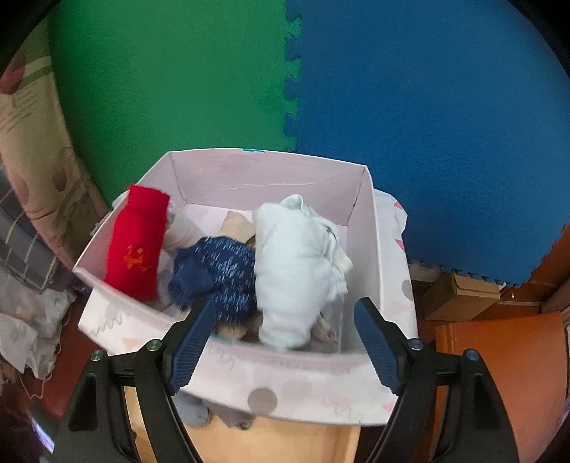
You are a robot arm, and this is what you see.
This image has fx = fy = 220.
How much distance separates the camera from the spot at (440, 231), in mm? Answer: About 434 mm
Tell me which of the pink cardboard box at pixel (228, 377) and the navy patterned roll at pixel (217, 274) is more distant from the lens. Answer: The pink cardboard box
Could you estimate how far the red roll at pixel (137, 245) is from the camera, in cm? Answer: About 17.3 cm
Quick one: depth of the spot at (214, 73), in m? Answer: About 0.280 m
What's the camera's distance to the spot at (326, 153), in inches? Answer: About 14.7 in
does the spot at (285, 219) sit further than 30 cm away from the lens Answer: Nope
